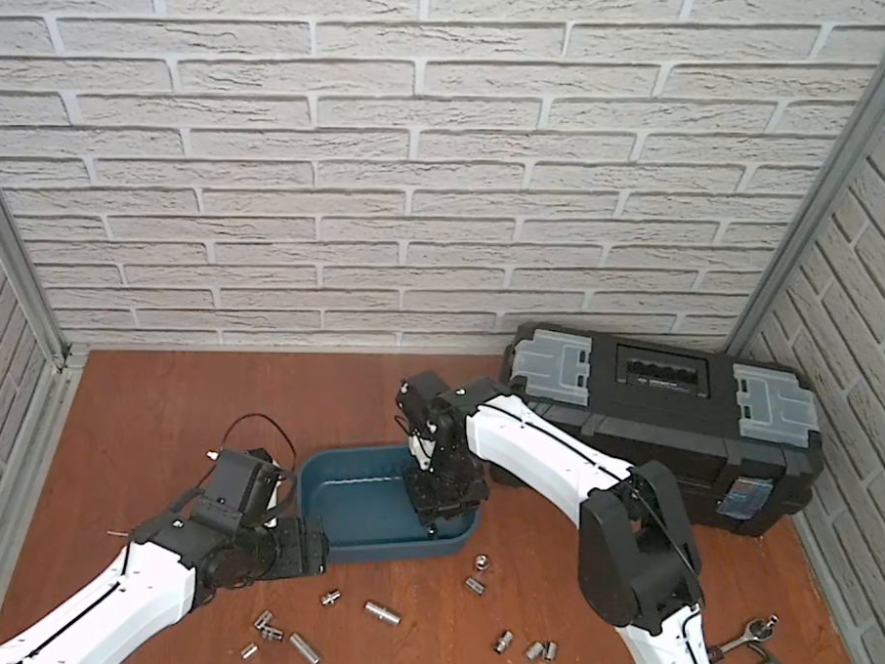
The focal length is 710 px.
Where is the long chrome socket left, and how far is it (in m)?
(301, 644), 0.892 m
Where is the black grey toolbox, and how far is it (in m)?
(721, 419), 0.912 m
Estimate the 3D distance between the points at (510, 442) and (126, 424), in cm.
67.5
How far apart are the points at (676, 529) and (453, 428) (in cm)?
24.7
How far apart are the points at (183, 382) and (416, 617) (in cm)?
56.2
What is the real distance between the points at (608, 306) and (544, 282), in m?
0.127
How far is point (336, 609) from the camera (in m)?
0.934
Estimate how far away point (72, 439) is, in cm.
111.6
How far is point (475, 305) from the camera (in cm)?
119.5
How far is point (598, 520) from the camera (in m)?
0.589
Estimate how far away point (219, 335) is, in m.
1.252
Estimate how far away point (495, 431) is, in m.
0.720
